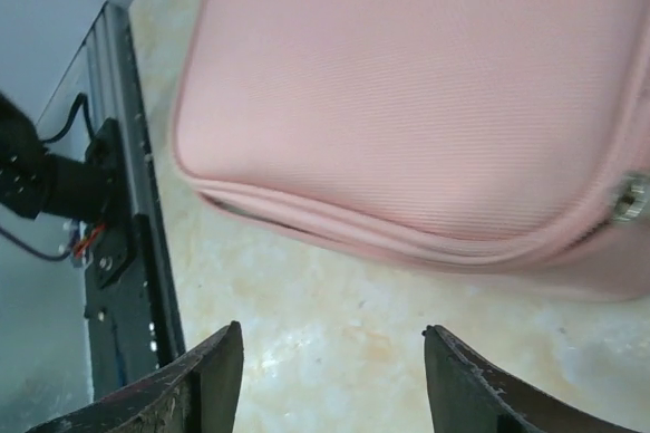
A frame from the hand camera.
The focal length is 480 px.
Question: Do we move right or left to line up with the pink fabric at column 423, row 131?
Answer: Right.

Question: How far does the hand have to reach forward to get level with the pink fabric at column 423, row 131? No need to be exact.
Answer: ~5 cm.

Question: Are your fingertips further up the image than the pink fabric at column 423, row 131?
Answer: No.

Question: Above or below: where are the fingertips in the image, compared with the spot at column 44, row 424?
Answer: Above.

